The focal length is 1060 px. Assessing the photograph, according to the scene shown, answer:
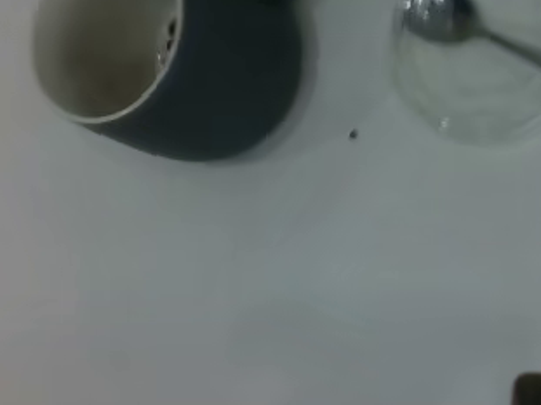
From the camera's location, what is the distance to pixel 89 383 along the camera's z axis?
0.520 m

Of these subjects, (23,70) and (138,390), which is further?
(23,70)

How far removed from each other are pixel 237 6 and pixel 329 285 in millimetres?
124

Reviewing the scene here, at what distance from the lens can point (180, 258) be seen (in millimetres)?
498

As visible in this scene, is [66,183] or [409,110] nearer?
[409,110]

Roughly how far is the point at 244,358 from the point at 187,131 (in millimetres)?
112

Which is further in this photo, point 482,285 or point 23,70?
point 23,70

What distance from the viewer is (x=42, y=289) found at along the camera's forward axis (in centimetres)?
54.3

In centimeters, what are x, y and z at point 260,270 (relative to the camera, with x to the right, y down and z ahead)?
(-0.5, 3.0, 47.3)

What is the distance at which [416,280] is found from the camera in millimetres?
430

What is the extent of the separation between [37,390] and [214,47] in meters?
0.221

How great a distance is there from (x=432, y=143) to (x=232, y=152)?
86 mm

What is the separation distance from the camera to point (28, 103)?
56.2cm

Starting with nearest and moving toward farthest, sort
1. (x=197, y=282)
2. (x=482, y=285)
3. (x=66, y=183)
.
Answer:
(x=482, y=285) → (x=197, y=282) → (x=66, y=183)

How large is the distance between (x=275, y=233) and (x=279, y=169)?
0.094ft

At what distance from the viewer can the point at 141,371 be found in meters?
0.503

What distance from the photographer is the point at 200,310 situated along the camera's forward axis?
48.8 centimetres

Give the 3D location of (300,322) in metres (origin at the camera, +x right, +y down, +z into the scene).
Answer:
(0.013, 0.052, 0.459)

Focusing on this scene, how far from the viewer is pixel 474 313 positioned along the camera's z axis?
1.360ft

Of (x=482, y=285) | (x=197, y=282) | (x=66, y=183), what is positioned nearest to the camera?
(x=482, y=285)

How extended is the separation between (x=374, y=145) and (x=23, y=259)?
0.205 metres

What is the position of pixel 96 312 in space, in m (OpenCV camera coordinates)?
(-0.083, 0.052, 0.522)

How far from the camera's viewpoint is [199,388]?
1.590 feet
